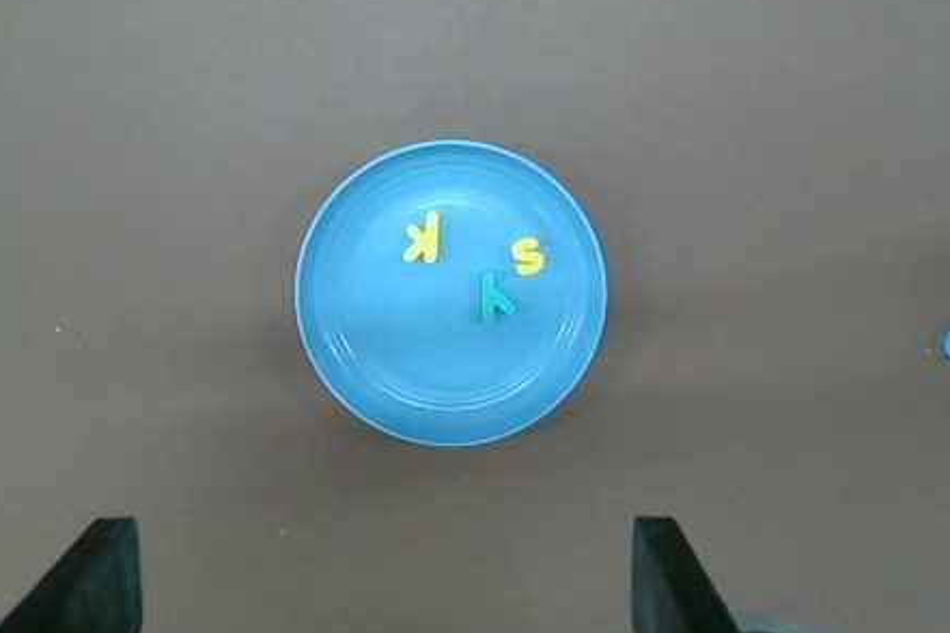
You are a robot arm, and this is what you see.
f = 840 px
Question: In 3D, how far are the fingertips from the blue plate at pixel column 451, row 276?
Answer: Close to 15.1 in.

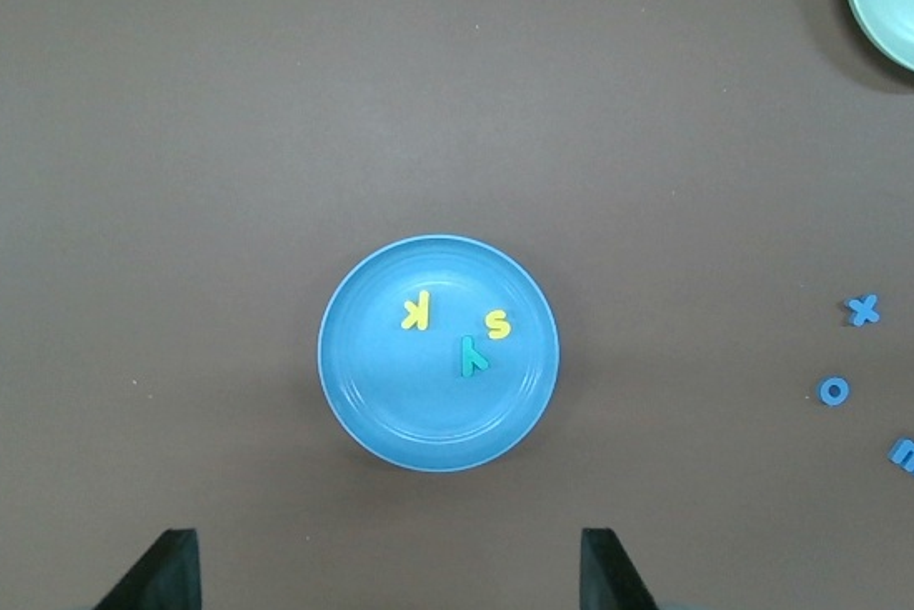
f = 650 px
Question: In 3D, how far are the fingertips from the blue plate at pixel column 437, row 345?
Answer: Close to 15.1 in.

